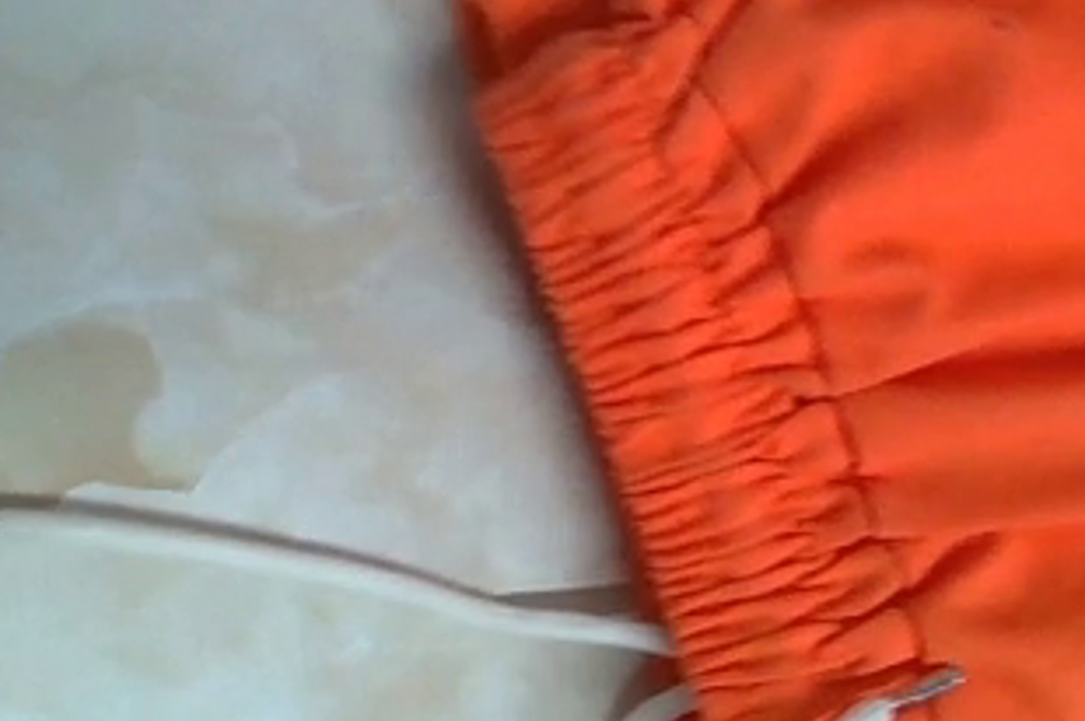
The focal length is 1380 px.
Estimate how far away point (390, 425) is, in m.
0.233
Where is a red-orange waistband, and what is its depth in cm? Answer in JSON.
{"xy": [705, 337], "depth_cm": 24.0}
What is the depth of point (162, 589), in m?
0.201
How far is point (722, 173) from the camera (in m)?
0.239
